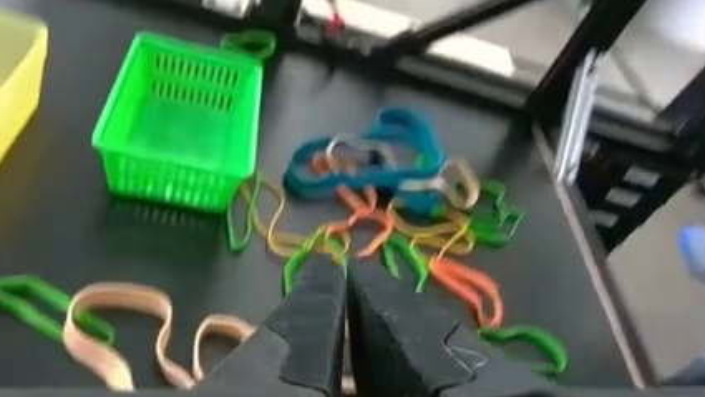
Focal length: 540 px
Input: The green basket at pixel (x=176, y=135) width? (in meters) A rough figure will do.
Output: about 0.12 meters
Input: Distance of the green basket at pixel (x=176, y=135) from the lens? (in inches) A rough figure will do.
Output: about 19 inches
